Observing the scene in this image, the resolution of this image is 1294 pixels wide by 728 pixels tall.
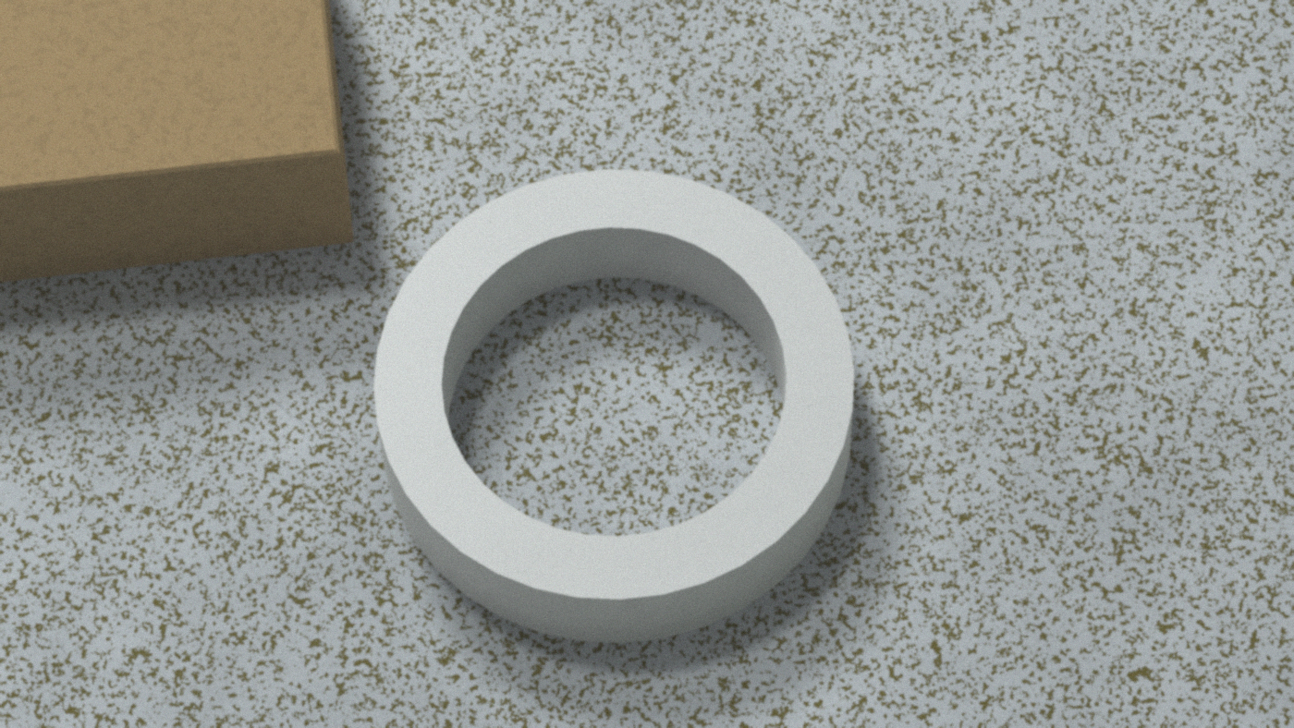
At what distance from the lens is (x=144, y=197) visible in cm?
97.4

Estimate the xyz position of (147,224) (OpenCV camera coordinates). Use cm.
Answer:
(-11.3, -3.2, 98.5)

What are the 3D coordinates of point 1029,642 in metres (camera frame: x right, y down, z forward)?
(0.084, 0.061, 0.958)

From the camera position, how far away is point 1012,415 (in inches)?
38.69

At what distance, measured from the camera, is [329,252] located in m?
1.004

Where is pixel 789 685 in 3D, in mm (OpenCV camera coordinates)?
(31, 70, 954)

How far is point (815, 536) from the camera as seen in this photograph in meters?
0.967

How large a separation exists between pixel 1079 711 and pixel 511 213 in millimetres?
168

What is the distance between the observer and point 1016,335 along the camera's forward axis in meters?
0.992

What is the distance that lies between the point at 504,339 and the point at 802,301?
2.82 inches

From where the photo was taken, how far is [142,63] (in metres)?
0.977

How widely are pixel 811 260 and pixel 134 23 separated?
0.161 meters

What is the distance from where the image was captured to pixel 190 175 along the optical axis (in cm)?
96.8

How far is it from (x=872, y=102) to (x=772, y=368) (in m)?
0.074

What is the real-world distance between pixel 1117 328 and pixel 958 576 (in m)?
0.072

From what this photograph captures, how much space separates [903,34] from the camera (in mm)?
1028

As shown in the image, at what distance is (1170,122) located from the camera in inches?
40.01

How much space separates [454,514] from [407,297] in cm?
5.4
